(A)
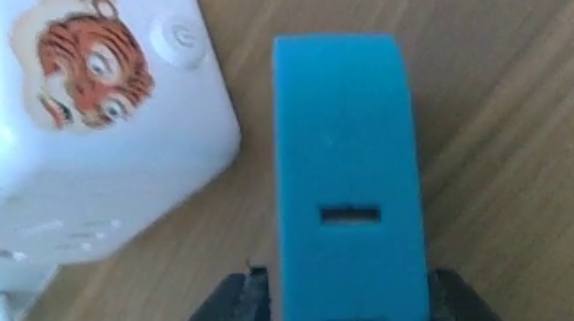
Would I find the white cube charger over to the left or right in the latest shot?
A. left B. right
A.
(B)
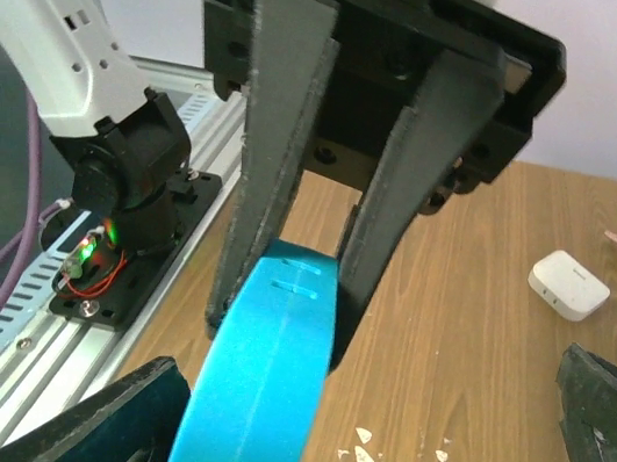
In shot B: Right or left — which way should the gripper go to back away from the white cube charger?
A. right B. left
B.
